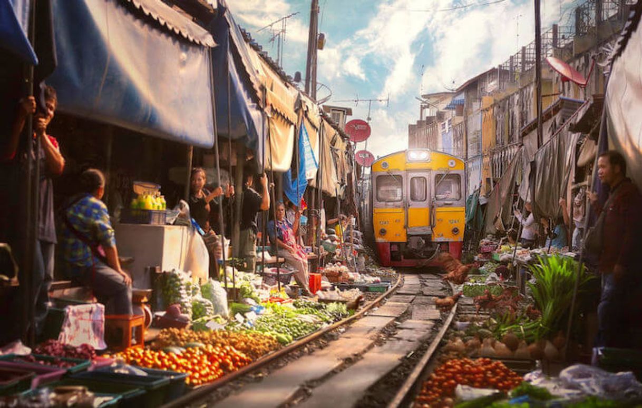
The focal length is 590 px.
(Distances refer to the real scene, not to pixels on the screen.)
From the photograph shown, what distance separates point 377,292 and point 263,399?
855cm

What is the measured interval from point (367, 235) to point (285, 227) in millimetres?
12187

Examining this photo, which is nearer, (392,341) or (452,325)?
(392,341)

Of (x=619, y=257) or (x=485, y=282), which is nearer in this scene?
(x=619, y=257)

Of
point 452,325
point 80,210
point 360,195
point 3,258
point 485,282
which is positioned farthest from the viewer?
point 360,195

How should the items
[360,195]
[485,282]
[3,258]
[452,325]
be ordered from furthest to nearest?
[360,195], [485,282], [452,325], [3,258]

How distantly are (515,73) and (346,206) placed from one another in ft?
55.1

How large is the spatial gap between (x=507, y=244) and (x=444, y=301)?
7.26m

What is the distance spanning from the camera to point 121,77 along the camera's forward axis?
531 cm

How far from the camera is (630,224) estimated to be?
524cm

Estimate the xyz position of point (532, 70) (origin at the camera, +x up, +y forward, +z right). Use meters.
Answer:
(6.52, 28.94, 10.33)

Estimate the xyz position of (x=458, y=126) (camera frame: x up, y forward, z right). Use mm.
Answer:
(5712, 43312, 10092)

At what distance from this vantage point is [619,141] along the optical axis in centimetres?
492

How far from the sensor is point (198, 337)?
5.70m

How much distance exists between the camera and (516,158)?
50.8 feet

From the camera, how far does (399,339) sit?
24.6ft

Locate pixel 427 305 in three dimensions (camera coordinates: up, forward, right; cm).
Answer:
(-188, 1101, 198)

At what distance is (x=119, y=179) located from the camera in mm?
7391

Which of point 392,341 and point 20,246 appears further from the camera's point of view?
point 392,341

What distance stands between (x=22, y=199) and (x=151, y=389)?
183cm

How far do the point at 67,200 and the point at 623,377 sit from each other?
15.3 feet

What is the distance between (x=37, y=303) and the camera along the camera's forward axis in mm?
4641

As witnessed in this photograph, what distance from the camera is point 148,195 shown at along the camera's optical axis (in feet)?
21.9
